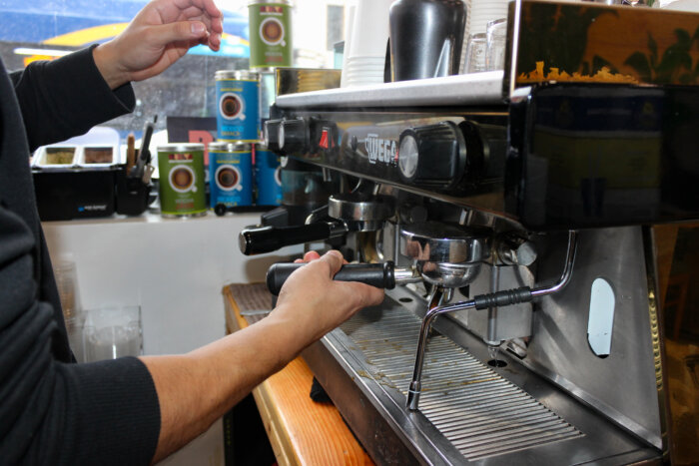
> Please report the distance between the lens and the surface at (469,129). (in cm)
About 78.7 cm.
> What is the distance between the camera and the steam wand in cm?
I'd say 90.1 cm.
> which one closer to camera, the surface at (75,204) or the surface at (588,374)?
Closer: the surface at (588,374)
> Estimate how far from the lens the coffee tin located at (182,180) is. (in cm)
That's 168.1 cm.
> From this vantage point, how far off is the surface at (580,289) in cm?
92.9 cm from the camera.
> distance from the steam wand located at (483,305) to the coffee tin located at (182,180) in cm?
That's roughly 92.9 cm.
> How far is the surface at (75,204) from the surface at (469,129) in cm?
Just about 105.7 cm.
